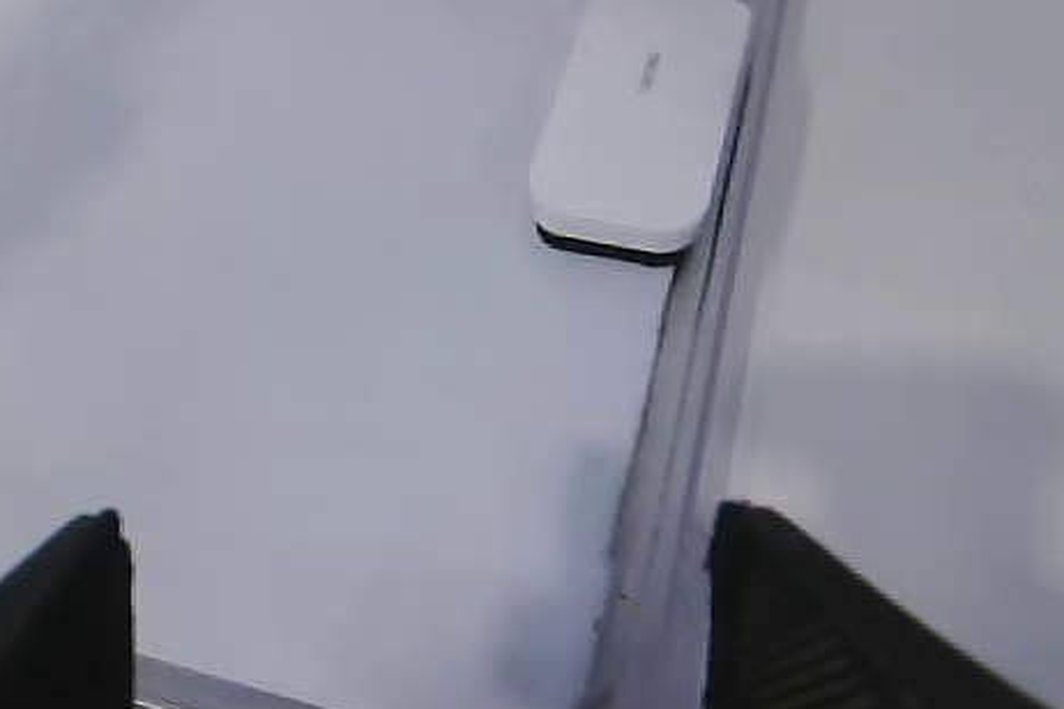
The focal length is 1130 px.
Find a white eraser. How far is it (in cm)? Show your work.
Position in the image: (627, 164)
Endpoints: (556, 98), (723, 140)
Size in pixels = √((723 - 556)² + (140 - 98)²) = 172 px
Physical size ≈ 6.2 cm
Depth = focal length · physical size / size in pixels = 1130 · 6.2 / 172 = 40.7 cm
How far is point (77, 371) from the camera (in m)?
0.39
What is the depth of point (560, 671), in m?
0.31
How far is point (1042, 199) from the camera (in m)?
0.42
